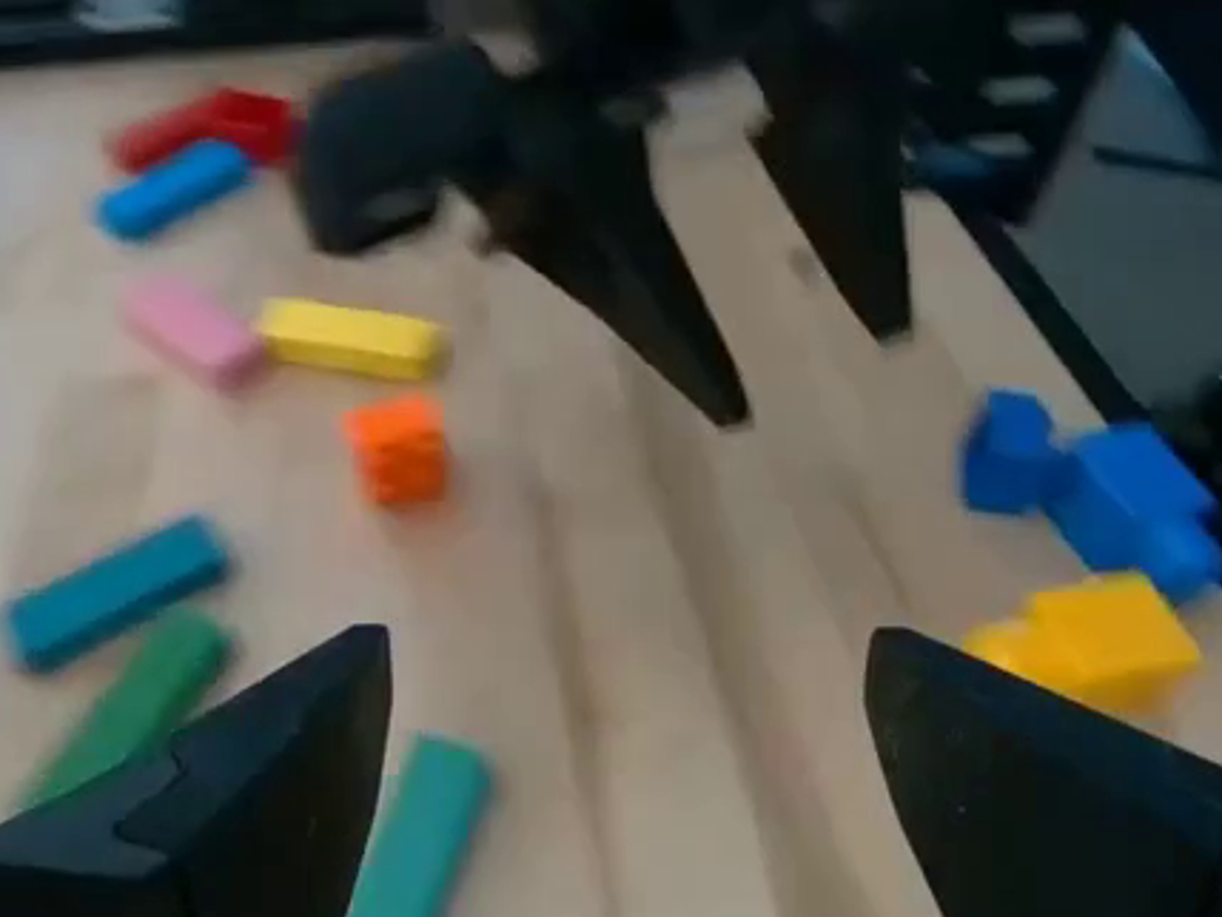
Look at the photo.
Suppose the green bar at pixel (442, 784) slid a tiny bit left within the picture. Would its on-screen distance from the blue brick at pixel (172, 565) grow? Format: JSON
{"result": "no"}

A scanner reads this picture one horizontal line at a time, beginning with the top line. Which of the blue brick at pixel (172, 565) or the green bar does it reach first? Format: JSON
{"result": "the blue brick"}

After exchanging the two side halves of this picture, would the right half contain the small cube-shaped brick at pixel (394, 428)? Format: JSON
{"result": "yes"}

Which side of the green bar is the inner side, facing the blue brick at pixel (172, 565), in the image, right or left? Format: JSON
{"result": "left"}

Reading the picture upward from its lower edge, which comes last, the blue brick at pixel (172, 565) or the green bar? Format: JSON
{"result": "the blue brick"}

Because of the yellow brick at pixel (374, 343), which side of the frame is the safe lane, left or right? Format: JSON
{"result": "right"}

